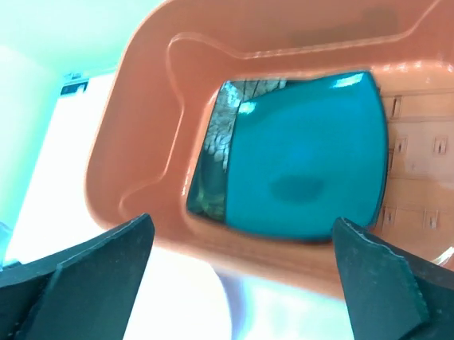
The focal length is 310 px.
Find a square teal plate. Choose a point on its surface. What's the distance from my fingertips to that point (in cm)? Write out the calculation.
Where the fingertips would meet: at (241, 224), depth ≈ 14.9 cm
Square teal plate: at (311, 170), depth ≈ 32.6 cm
Ahead = object depth - fingertip depth = 32.6 - 14.9 = 17.7 cm
Right of the fingertips ≈ 6.5 cm
Down from the fingertips ≈ -3.7 cm
Straight-line distance = √(ahead² + right² + down²) = √(17.7² + 6.5² + (-3.7)²) = 19.2 cm
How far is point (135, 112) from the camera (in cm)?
38.0
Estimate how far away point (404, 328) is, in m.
0.08
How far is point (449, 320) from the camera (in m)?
0.06
